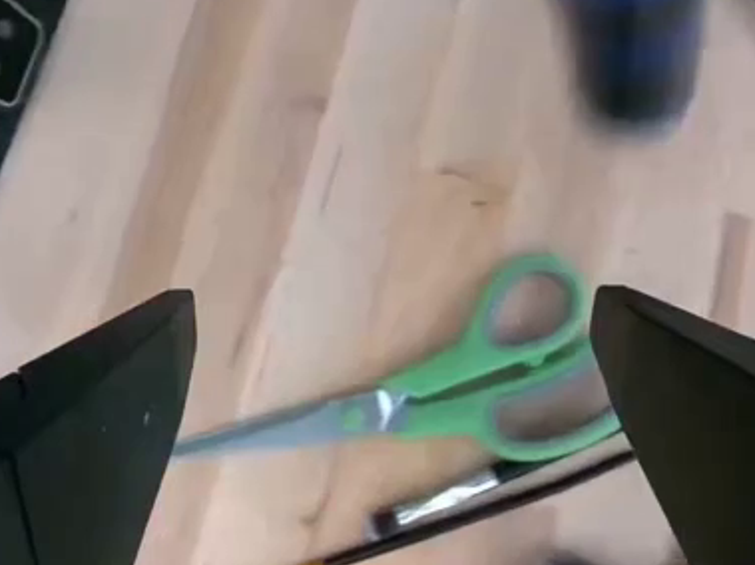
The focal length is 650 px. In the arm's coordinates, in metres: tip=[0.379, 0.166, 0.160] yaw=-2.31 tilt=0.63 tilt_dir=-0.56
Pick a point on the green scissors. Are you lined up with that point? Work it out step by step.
Green scissors: at (407, 408)
Going straight down, the gripper lands at: (429, 358)
Offset right in the image ≈ -0.009 m
Offset up in the image ≈ -0.019 m
Image right, in the arm's axes = (cos(yaw), sin(yaw)) = (cos(-2.31), sin(-2.31)) = (-0.674, -0.739)
Image up, in the arm's axes = (-sin(yaw), cos(yaw)) = (0.739, -0.674)
Move = offset right * image right + offset up * image up = -0.009 * (-0.674, -0.739) + (-0.019) * (0.739, -0.674) = (-0.008, 0.019) m
New position = tip + move = (0.379, 0.166) + (-0.008, 0.019) = (0.371, 0.185) m
Distance to move = sqrt((-0.008)^2 + 0.019^2) = 0.021 m
Lined up (within 0.02 m)? 0.021 >= 0.02, so no
